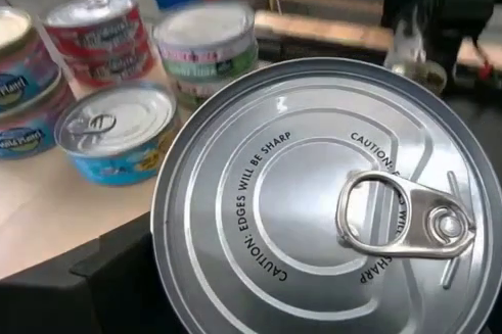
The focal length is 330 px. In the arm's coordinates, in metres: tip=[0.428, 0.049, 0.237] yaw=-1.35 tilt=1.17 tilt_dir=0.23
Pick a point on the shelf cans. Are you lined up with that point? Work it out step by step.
Shelf cans: at (113, 133)
Where the gripper would land if it went straight down: (320, 210)
Offset right in the picture ≈ -0.130 m
Offset up in the picture ≈ 0.104 m
Picture right, in the arm's axes = (cos(yaw), sin(yaw)) = (cos(-1.35), sin(-1.35)) = (0.219, -0.976)
Picture up, in the arm's axes = (-sin(yaw), cos(yaw)) = (0.976, 0.219)
Move = offset right · picture right + offset up · picture up = -0.130 · (0.219, -0.976) + 0.104 · (0.976, 0.219) = (0.073, 0.150) m
Target = tip + move = (0.428, 0.049) + (0.073, 0.150) = (0.501, 0.199) m
Length of the move = √(0.073² + 0.150²) = 0.167 m
Lined up (within 0.02 m)? 0.167 ≥ 0.02, so no
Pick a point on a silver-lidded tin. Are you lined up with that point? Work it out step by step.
Silver-lidded tin: at (324, 206)
Where the gripper would land if it went straight down: (320, 210)
Offset right in the picture ≈ -0.002 m
Offset up in the picture ≈ -0.016 m
Picture right, in the arm's axes = (cos(yaw), sin(yaw)) = (cos(-1.35), sin(-1.35)) = (0.219, -0.976)
Picture up, in the arm's axes = (-sin(yaw), cos(yaw)) = (0.976, 0.219)
Move = offset right · picture right + offset up · picture up = -0.002 · (0.219, -0.976) + (-0.016) · (0.976, 0.219) = (-0.016, -0.002) m
Target = tip + move = (0.428, 0.049) + (-0.016, -0.002) = (0.412, 0.047) m
Length of the move = √((-0.016)² + (-0.002)²) = 0.016 m
Lined up (within 0.02 m)? 0.016 < 0.02, so yes
